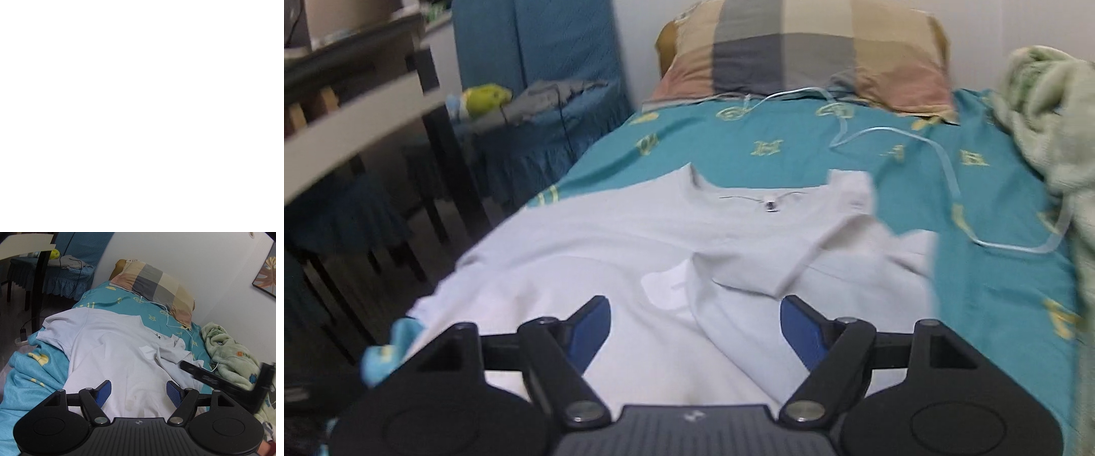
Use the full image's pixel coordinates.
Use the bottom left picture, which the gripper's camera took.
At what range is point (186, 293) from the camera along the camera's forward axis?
1030 millimetres

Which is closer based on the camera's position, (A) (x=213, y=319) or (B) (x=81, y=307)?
(B) (x=81, y=307)

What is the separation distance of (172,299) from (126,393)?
2.926ft

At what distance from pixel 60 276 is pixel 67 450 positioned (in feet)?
3.229

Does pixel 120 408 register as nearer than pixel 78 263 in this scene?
Yes

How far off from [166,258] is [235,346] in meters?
0.971

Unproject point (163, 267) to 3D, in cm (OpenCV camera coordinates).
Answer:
(22.8, -81.2, 101.1)

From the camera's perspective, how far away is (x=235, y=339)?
2.971 feet

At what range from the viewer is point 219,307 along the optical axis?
1.165m

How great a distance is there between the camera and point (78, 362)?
0.803ft

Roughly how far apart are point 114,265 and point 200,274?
0.864 m

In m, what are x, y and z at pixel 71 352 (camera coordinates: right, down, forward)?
(-0.144, -0.002, 0.248)

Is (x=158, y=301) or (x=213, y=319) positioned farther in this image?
(x=213, y=319)

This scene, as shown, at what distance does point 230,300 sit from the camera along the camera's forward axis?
102.6 centimetres

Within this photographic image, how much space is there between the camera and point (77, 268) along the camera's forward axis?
0.663m

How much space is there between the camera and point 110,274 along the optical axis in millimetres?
1059

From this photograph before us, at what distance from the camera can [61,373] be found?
0.215m

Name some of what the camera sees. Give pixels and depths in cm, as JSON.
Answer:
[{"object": "teal bed sheet", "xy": [124, 304], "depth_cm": 61.4}, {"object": "green fleece blanket", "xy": [231, 352], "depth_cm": 56.7}, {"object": "pale grey T-shirt", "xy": [110, 349], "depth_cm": 34.2}, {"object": "checked pillow", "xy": [155, 285], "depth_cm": 89.3}]
